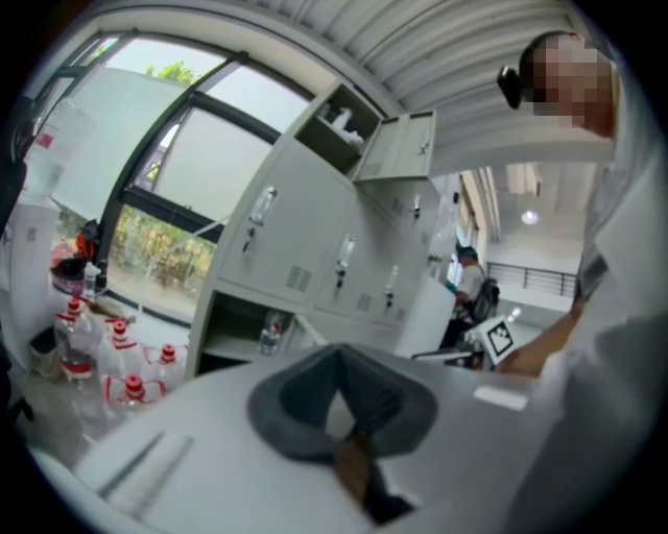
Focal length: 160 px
Q1. quick q: point (215, 153) farther from cam than point (352, 308)? (yes/no)
A1. yes

Q2. Any idea how far point (414, 350) is from point (352, 308) (cm)? Tell me briefly.
A2. Estimated: 61.4cm.

Q3. Point (227, 151) vs point (285, 156): is the first one nearer the camera? (yes/no)
A3. no

Q4. Find the depth of point (414, 350). Measure in cm. Tell me briefly.
A4. Somewhere near 84.0cm.

Q5. Out of point (297, 246) and point (255, 218), which is closer in? Answer in a sentence.
A5. Point (255, 218) is closer.

Q6. How far is point (215, 153) located from point (255, 218) (cm)? Answer in a sentence.
A6. They're about 102.9cm apart.

